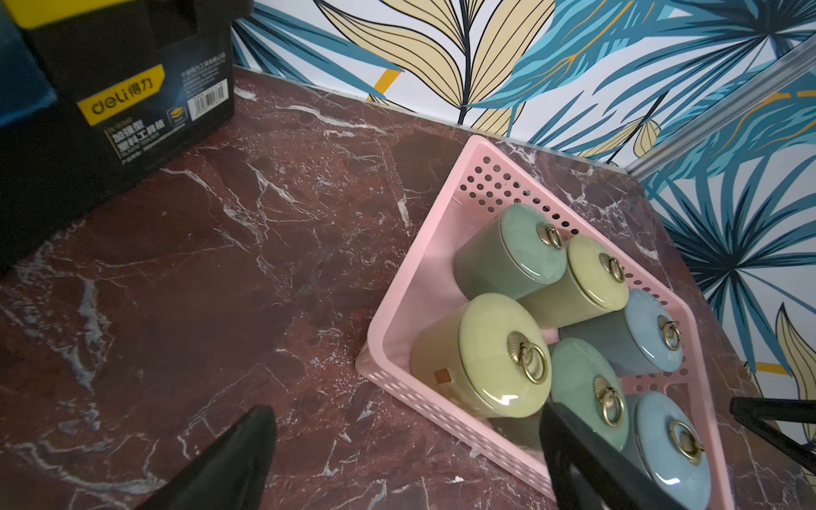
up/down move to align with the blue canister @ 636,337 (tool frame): 10.7 centimeters down
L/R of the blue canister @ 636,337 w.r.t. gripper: Right
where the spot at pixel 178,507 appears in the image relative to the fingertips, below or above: Below
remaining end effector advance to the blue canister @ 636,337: 15.3 centimeters
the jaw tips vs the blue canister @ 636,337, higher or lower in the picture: Lower
